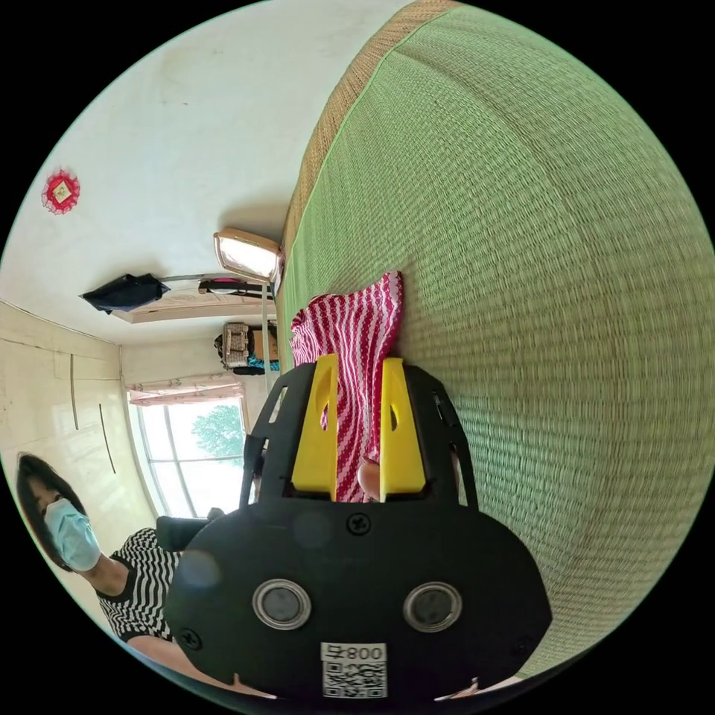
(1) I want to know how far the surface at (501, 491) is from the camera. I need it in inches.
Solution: 2.8 inches from the camera.
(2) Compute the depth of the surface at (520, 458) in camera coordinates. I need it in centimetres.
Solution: Looks like 6.6 centimetres.
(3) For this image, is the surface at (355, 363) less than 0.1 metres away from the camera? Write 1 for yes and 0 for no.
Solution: 0
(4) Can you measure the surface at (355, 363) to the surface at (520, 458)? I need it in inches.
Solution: Looks like 5.3 inches.
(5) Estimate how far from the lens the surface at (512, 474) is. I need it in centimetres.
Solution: 6.8 centimetres, roughly.
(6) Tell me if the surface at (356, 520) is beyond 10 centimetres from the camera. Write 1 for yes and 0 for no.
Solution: 0
